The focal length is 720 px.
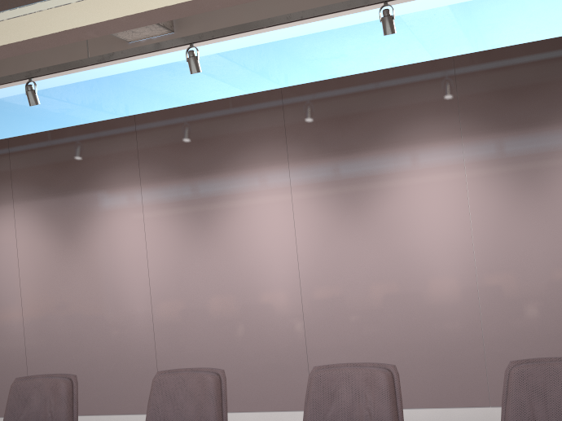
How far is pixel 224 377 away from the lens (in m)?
3.80

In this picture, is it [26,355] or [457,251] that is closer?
[457,251]

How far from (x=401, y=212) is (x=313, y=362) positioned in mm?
1549

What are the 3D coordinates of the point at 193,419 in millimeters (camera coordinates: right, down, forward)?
(-459, 1099, 3790)

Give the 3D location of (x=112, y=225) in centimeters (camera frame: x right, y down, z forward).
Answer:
(-166, 15, 722)

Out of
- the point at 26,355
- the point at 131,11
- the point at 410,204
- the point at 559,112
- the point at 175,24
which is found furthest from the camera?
the point at 26,355

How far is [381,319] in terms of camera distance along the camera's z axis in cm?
617

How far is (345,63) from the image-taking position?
6.69 meters

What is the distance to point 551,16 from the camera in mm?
6016

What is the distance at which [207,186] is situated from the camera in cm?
684

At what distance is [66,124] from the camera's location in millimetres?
7865

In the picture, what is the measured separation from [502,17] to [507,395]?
403cm

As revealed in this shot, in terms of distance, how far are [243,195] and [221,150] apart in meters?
0.47

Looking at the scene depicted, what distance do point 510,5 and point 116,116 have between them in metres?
4.03

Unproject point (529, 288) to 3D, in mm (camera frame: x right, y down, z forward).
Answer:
(1995, 628, 5711)

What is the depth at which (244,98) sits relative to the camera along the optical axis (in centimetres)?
671

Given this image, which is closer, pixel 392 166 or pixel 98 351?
pixel 392 166

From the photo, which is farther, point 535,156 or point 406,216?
point 406,216

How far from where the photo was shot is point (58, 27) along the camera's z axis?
2.62 meters

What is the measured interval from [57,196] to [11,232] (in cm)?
69

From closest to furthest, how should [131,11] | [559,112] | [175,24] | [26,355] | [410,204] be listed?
[131,11] → [559,112] → [410,204] → [175,24] → [26,355]

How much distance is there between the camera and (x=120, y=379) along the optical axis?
7147mm

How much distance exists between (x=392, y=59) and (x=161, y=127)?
2.28 m
